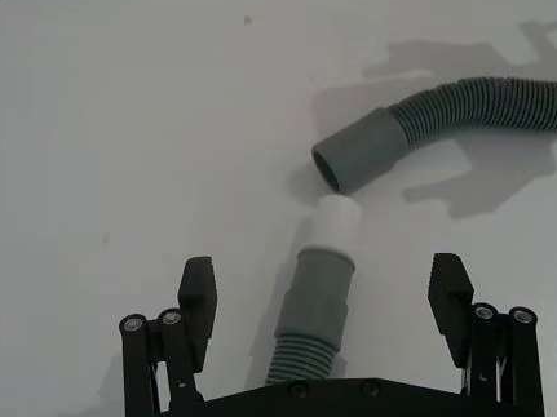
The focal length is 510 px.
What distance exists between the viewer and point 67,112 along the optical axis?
242 millimetres

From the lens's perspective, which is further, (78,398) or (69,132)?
(69,132)

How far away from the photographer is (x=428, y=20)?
29.2 cm

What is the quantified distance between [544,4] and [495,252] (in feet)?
0.62

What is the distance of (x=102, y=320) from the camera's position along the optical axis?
0.19 m

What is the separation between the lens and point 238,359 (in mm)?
184

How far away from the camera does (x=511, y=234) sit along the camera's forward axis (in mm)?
217

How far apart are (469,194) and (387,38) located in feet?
0.35

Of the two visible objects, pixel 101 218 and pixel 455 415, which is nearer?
pixel 455 415

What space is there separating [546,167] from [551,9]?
0.13 metres

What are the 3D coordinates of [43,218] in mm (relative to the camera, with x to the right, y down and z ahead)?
(-96, 4, 212)

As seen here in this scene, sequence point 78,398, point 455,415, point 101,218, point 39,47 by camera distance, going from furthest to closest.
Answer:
point 39,47 → point 101,218 → point 78,398 → point 455,415

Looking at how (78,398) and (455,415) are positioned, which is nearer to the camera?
(455,415)

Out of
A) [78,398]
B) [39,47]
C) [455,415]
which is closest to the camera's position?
[455,415]

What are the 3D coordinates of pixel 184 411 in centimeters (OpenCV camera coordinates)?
(-1.9, 4.1, 10.3)

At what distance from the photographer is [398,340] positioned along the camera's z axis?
7.48 inches

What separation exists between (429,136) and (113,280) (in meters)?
0.15

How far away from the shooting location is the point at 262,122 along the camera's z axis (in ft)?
0.80

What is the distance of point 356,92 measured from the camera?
0.26 metres

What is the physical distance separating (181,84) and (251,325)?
12.9 centimetres

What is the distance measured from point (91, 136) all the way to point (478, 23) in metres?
0.22

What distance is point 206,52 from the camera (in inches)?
10.54

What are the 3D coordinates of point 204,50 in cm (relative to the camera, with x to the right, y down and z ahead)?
(-3.8, -8.2, 26.8)
